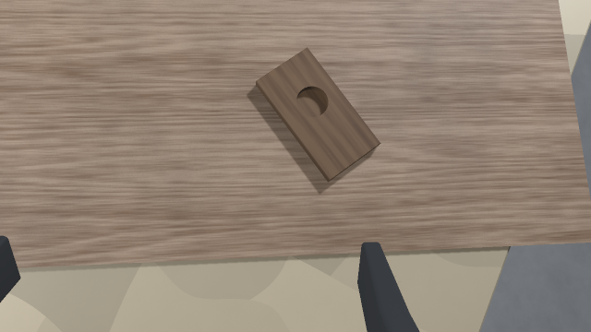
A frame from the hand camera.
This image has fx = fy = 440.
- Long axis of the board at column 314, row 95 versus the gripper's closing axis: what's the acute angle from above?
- 53°.
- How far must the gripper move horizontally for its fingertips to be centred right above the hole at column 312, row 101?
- 11.3 centimeters.
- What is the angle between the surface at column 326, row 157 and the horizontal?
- 0°.
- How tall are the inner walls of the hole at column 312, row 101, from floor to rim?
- 0.6 centimeters.
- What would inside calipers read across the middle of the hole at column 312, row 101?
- 2.2 centimeters.
